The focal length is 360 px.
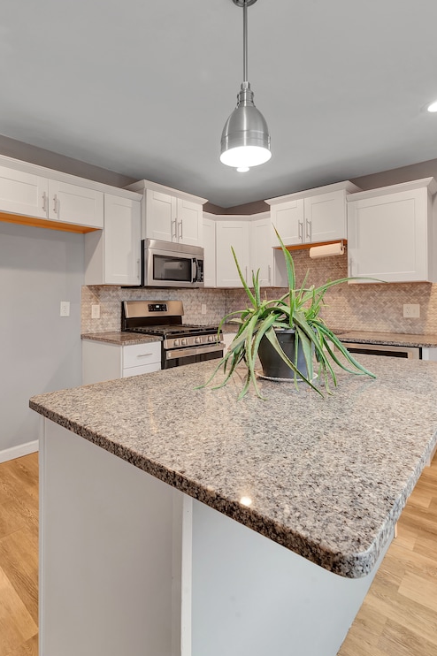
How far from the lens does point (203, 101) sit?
83.1 inches

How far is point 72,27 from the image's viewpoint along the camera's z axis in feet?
4.84

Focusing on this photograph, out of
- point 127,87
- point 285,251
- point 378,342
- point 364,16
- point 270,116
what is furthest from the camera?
point 378,342

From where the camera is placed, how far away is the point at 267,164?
3.15 metres

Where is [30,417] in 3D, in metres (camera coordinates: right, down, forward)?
(-1.45, 0.68, 2.76)

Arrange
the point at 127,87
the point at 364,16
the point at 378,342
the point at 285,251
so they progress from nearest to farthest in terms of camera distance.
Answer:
the point at 285,251 < the point at 364,16 < the point at 127,87 < the point at 378,342

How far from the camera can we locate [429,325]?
10.7 feet

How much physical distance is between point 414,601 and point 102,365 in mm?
2311

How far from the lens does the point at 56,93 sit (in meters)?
1.96

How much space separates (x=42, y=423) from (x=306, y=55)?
2.00 meters

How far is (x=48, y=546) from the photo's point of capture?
1.07 metres

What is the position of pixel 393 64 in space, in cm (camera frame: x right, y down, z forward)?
(89, -136, 184)

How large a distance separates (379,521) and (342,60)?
2107 mm

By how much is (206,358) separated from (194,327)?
323 millimetres

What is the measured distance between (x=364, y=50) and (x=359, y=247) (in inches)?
66.5

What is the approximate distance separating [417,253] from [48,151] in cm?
303

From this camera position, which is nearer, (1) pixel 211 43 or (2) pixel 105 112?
(1) pixel 211 43

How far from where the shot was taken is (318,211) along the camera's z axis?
11.1 ft

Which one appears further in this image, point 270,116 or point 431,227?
point 431,227

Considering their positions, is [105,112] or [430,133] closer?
[105,112]

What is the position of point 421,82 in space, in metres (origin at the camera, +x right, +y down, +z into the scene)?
(1.12, -1.37, 2.01)

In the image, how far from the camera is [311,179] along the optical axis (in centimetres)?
360

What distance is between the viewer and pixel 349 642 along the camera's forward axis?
56.5 inches
